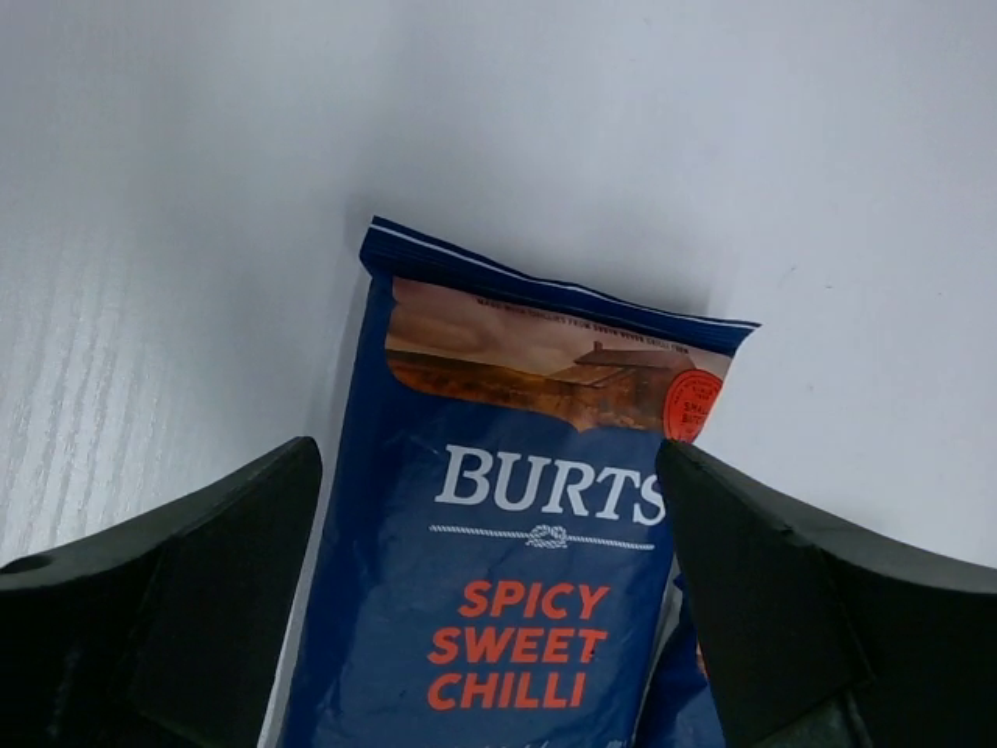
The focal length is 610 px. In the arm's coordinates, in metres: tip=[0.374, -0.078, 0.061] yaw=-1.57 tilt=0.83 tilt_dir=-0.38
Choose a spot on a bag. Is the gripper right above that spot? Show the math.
Bag: at (486, 603)
Where the gripper would land: (455, 435)
Gap right in the picture ≈ 0.012 m
Gap up in the picture ≈ -0.056 m
Picture right, in the arm's axes = (cos(yaw), sin(yaw)) = (cos(-1.57), sin(-1.57)) = (0.001, -1.000)
Picture up, in the arm's axes = (-sin(yaw), cos(yaw)) = (1.000, 0.001)
Move = gap right × picture right + gap up × picture up = 0.012 × (0.001, -1.000) + (-0.056) × (1.000, 0.001) = (-0.056, -0.012) m
New position = tip + move = (0.374, -0.078) + (-0.056, -0.012) = (0.318, -0.090) m
Distance to move = √((-0.056)² + (-0.012)²) = 0.057 m
Lined up (within 0.02 m)? 0.057 ≥ 0.02, so no
